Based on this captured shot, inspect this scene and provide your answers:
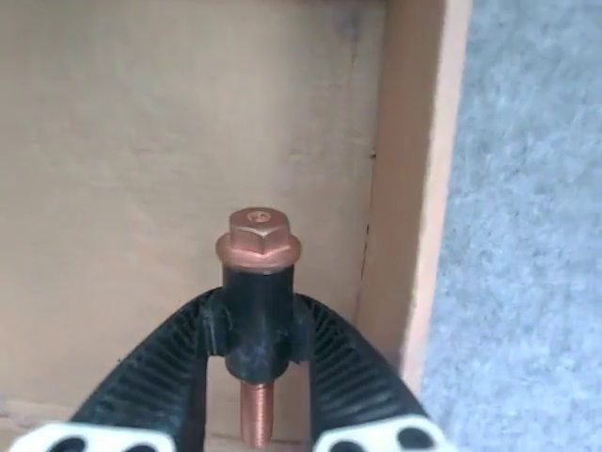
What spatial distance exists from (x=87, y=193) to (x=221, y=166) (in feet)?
0.185

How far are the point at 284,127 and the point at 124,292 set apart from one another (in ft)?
0.309

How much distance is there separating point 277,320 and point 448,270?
8.5cm

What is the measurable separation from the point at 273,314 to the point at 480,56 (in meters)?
0.122

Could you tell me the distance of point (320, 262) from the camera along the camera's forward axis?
168 mm

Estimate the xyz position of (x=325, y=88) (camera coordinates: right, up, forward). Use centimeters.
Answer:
(1.2, 4.9, 15.9)

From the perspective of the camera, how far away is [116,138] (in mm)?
170

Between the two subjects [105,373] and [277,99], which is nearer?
[277,99]

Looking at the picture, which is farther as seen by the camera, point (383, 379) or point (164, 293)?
point (164, 293)

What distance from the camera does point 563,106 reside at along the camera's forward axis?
0.513 ft

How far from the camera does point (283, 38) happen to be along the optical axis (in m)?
0.156

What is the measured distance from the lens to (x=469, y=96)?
0.159 metres

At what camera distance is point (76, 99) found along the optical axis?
16.9 cm

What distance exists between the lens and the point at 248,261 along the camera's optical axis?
103 mm

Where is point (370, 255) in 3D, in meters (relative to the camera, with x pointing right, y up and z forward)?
(0.027, -0.013, 0.154)

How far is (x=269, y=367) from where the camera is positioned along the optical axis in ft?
0.371

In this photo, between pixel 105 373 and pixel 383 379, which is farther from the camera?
pixel 105 373
